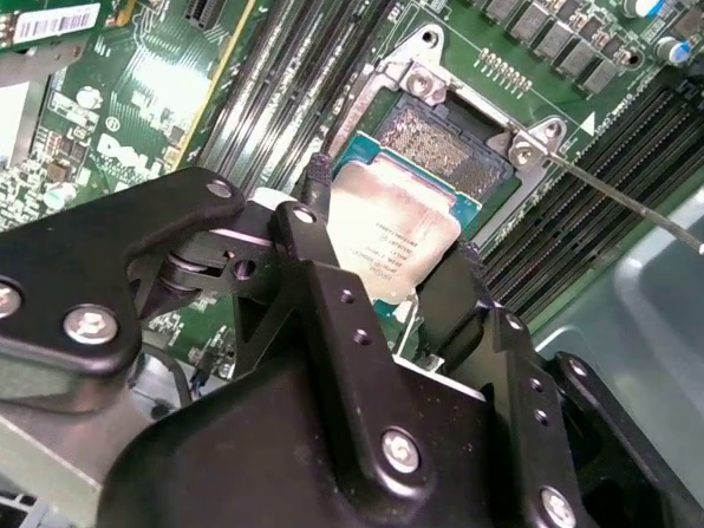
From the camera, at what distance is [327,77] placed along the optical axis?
161mm

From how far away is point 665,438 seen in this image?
148mm

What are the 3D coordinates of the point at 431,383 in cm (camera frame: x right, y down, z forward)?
(1.5, 2.2, 8.9)

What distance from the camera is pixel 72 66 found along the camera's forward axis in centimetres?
16.4

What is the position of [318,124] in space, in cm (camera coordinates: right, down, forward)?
(-1.2, -5.1, 17.0)

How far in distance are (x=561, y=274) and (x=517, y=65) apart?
90mm

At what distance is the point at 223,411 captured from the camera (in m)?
0.062

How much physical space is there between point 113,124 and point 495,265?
0.162 m

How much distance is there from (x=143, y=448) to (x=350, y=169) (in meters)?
0.097

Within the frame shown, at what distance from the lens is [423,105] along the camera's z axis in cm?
16.4

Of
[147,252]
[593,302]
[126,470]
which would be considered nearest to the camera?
[126,470]

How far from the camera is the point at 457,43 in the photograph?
0.509 feet

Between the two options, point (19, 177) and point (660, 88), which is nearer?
point (660, 88)

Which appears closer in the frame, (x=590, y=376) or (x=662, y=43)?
(x=590, y=376)

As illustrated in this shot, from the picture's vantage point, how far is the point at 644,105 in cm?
16.1

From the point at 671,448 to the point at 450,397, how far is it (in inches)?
4.13

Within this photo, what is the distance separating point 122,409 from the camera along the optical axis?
64 mm
